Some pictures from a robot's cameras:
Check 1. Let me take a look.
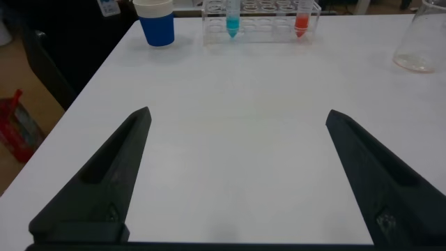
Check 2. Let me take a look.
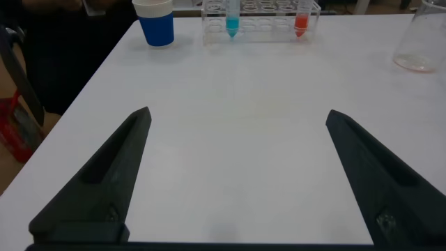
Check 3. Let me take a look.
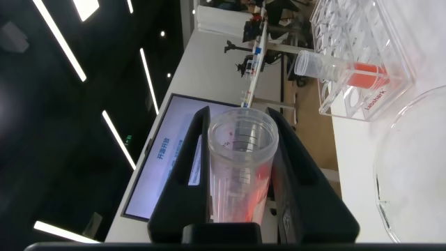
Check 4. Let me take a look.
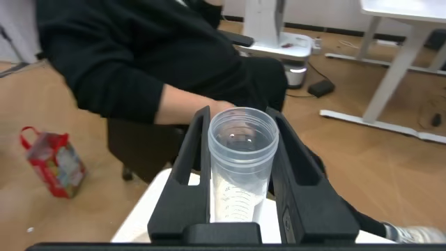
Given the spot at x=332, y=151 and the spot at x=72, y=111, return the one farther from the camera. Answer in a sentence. Seen from the camera, of the spot at x=332, y=151 and the spot at x=72, y=111 the further one is the spot at x=72, y=111.
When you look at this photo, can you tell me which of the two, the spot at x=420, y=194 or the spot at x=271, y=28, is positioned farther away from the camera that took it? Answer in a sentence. Given the spot at x=420, y=194 and the spot at x=271, y=28, the farther one from the lens is the spot at x=271, y=28.
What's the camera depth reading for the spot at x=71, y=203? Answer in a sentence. The distance between the lens and the spot at x=71, y=203 is 43.2 inches.
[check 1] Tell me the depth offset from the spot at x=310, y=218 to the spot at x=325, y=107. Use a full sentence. The depth of the spot at x=325, y=107 minus the depth of the spot at x=310, y=218 comes out to 4.6 inches.
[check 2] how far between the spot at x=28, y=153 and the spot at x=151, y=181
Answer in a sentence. The distance separating the spot at x=28, y=153 and the spot at x=151, y=181 is roughly 47.7 inches.
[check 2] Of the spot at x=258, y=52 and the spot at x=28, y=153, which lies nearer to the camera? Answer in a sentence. Comparing the spot at x=258, y=52 with the spot at x=28, y=153, the nearer to the camera is the spot at x=258, y=52.
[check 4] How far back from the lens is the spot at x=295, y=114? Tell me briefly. The spot at x=295, y=114 is at a depth of 62.5 inches.
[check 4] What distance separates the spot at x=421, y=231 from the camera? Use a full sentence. The distance between the camera and the spot at x=421, y=231 comes out to 37.4 inches.
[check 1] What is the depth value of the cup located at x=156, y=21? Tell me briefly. The depth of the cup located at x=156, y=21 is 17.1 inches.
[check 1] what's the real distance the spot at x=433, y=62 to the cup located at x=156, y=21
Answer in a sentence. The Euclidean distance from the spot at x=433, y=62 to the cup located at x=156, y=21 measures 19.5 inches.
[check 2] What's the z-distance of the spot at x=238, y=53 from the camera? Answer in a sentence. The spot at x=238, y=53 appears at a camera distance of 18.2 inches.
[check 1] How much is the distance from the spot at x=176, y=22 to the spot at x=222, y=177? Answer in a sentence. The 3D distance between the spot at x=176, y=22 and the spot at x=222, y=177 comes to 18.7 inches.
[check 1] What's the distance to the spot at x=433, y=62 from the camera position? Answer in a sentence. Along the camera's viewing axis, the spot at x=433, y=62 is 14.9 inches out.
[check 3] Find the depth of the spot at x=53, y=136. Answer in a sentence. The z-distance from the camera to the spot at x=53, y=136 is 130.0 inches.
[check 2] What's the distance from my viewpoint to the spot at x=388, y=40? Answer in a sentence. The camera is separated from the spot at x=388, y=40 by 19.5 inches.
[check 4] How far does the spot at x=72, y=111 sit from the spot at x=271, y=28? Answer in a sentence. Between the spot at x=271, y=28 and the spot at x=72, y=111, the distance is 61.5 inches.
